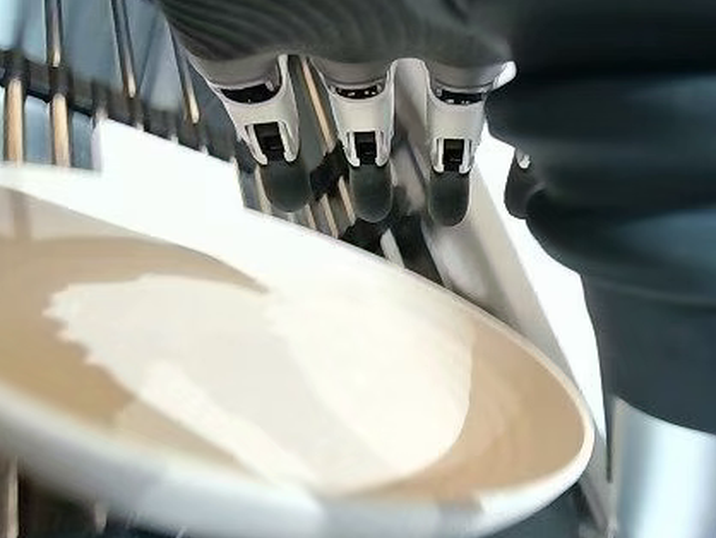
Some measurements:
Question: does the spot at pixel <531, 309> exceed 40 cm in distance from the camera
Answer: nope

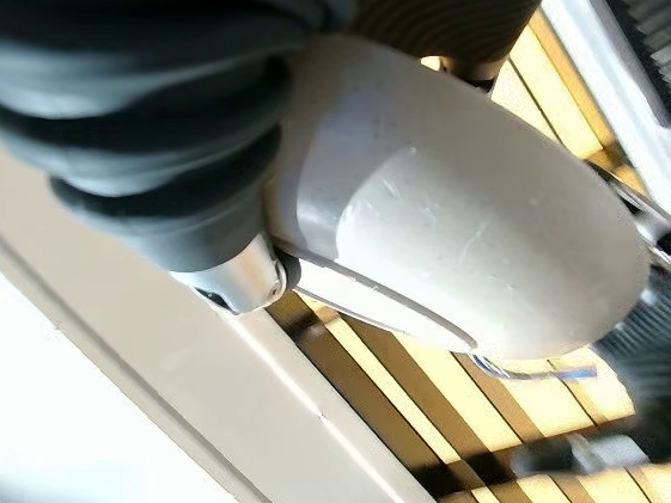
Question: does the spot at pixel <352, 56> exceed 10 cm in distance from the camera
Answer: nope

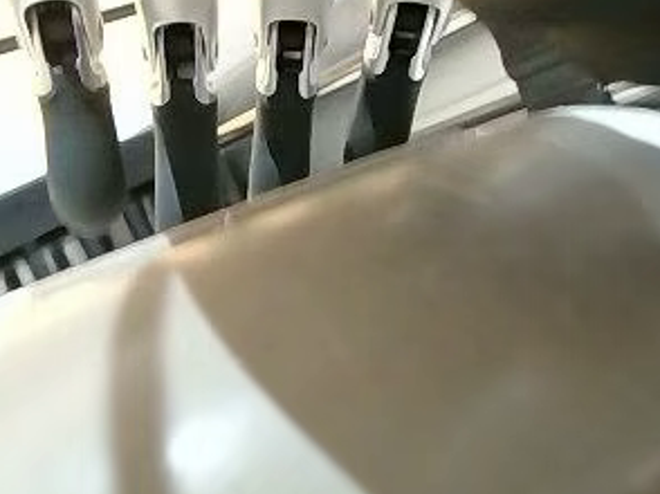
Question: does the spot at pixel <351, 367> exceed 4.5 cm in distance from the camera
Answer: yep

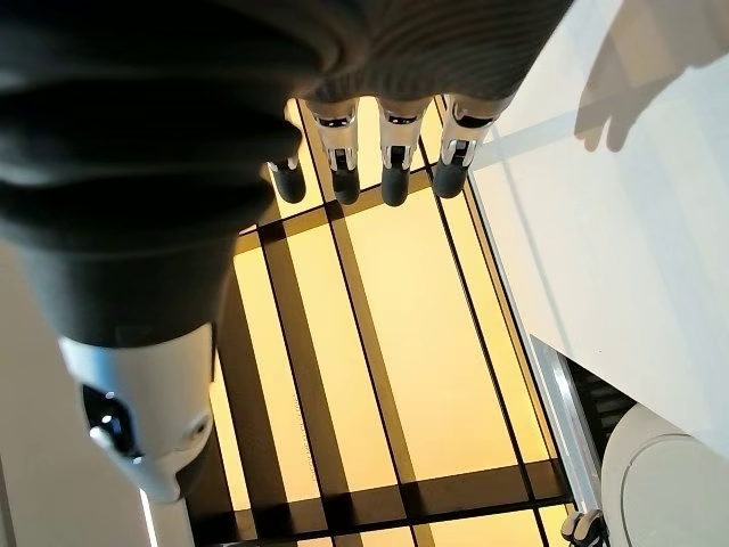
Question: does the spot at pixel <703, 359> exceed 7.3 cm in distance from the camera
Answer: yep

